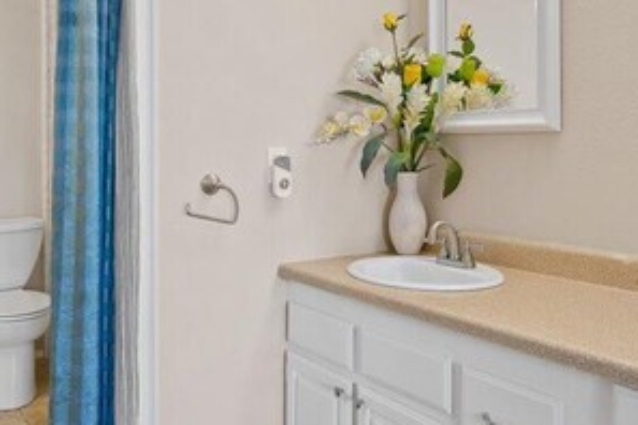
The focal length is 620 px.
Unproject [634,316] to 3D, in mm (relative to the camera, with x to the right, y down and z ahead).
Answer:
(723, 234, 1392)

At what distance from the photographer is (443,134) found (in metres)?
2.18

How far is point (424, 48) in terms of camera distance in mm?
2213

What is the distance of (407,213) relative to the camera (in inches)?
84.0

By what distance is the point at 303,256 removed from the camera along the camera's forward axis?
2.13 m

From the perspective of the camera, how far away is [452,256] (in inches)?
76.6

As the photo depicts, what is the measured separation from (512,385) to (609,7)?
3.42ft

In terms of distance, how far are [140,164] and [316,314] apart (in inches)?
27.1

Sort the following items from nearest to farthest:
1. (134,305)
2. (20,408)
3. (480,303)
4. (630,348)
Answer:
1. (630,348)
2. (480,303)
3. (134,305)
4. (20,408)

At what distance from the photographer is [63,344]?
1802 mm

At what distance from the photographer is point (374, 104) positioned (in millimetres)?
2156

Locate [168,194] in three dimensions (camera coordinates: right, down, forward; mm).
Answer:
(-426, -62, 1848)

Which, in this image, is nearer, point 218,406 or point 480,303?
point 480,303

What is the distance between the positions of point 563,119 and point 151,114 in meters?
1.19

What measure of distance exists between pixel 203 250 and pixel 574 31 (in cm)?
128

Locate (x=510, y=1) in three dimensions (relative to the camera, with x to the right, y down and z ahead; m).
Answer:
(0.62, -0.68, 1.89)

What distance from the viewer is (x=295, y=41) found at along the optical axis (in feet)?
6.68

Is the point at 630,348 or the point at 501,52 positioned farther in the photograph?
the point at 501,52

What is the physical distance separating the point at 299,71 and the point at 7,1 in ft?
6.85

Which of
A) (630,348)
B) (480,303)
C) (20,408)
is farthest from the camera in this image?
(20,408)

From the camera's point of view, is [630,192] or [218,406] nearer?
[630,192]

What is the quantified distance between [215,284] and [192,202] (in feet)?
0.86

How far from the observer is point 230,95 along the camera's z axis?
1930 millimetres
